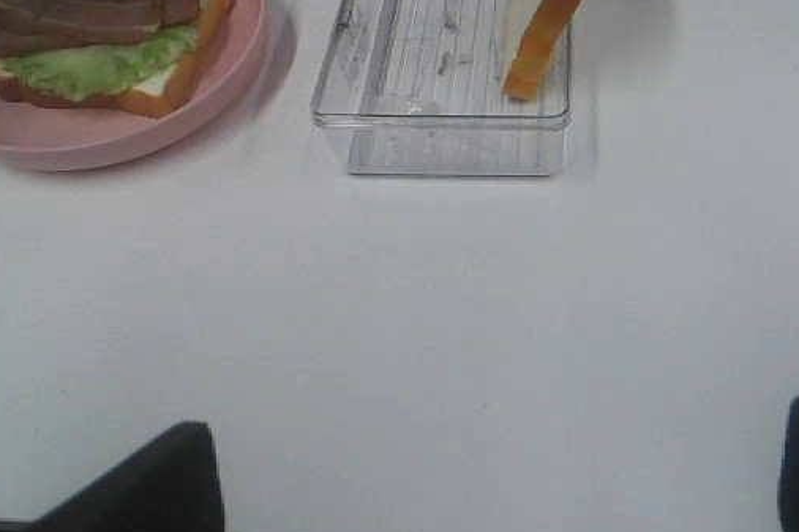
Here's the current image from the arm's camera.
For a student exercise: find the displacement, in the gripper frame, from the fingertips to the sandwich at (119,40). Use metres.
left by 0.20 metres, then up by 0.03 metres, then forward by 0.37 metres
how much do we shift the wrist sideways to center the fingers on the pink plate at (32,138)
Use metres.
left by 0.25 metres
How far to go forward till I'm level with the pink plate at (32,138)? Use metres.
0.35 metres
